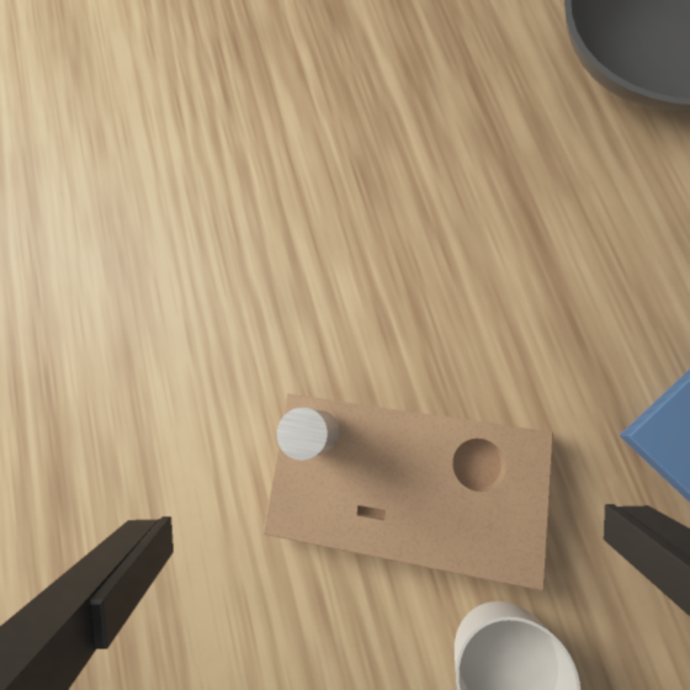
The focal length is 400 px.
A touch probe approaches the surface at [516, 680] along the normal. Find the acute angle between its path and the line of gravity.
about 0°
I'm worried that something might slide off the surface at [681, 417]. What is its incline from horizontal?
about 0°
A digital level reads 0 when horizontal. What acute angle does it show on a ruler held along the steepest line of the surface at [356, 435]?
about 0°
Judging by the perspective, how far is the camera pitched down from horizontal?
about 77°
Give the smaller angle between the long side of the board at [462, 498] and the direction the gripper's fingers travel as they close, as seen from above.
about 10°
